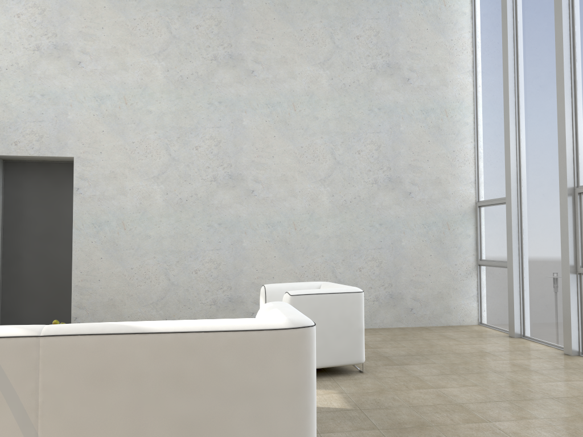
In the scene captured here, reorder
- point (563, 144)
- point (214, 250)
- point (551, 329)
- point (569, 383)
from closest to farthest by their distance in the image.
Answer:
point (569, 383), point (563, 144), point (551, 329), point (214, 250)

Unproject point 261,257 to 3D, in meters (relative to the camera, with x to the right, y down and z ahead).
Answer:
(-0.37, 0.48, 6.21)

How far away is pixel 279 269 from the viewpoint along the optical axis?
624 cm

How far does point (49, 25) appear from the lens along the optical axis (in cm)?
593

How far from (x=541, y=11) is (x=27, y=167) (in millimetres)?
6169

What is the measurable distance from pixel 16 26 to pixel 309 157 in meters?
3.75

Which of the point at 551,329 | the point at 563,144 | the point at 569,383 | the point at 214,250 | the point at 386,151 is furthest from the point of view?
the point at 386,151

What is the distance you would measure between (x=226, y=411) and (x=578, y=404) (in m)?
2.47

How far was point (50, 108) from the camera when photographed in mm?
5887

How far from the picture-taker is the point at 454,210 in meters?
6.65

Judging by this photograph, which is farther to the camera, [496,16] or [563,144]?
[496,16]

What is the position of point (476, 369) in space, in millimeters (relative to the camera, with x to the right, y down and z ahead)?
(1590, 1296, 4345)

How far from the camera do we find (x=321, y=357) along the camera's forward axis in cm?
405

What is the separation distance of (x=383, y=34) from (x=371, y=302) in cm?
348

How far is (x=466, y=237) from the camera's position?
666 cm

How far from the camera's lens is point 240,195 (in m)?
6.20

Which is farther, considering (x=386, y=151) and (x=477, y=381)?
(x=386, y=151)

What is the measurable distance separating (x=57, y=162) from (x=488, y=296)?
566 centimetres

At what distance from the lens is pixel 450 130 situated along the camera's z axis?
6691 mm

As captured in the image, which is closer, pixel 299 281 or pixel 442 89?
pixel 299 281

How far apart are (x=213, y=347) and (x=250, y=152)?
13.4ft

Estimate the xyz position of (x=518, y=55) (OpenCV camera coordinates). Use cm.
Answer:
(263, -189, 585)

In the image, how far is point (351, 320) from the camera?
163 inches
